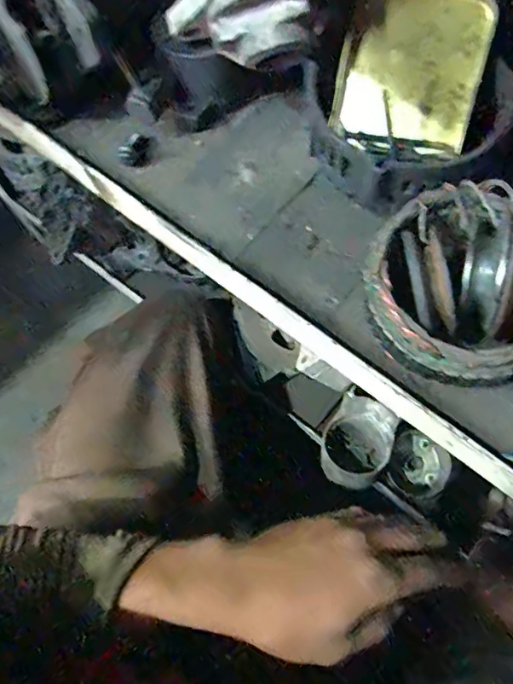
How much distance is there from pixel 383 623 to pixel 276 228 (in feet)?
0.987

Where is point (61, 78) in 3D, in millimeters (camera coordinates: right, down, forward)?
(-156, -213, 429)

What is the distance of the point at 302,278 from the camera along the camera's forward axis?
388 mm

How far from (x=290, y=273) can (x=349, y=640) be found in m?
0.257

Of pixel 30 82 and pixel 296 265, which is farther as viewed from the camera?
pixel 30 82

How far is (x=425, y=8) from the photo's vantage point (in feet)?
1.143

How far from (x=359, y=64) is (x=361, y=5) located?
0.118 feet

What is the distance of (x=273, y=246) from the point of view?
403 mm

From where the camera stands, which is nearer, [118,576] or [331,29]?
[118,576]

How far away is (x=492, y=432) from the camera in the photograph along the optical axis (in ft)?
1.062

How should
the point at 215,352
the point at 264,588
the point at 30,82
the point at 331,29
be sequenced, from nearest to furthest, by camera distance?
the point at 264,588, the point at 331,29, the point at 30,82, the point at 215,352

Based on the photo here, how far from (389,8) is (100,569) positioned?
1.350ft

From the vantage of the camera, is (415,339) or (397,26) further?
(397,26)

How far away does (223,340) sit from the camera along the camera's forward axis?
0.681 m

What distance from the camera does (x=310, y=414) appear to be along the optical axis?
0.659 m

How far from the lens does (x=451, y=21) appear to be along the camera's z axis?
1.150ft

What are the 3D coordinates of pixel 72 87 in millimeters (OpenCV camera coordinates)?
(-150, -209, 435)

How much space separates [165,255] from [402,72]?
0.372 metres

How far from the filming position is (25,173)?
2.636 feet

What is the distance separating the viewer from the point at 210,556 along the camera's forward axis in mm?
297

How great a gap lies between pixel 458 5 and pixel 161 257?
419 millimetres

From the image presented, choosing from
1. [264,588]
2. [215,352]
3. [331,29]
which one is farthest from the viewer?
[215,352]

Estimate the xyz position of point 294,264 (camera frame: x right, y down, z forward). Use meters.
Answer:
(0.031, -0.060, 0.394)
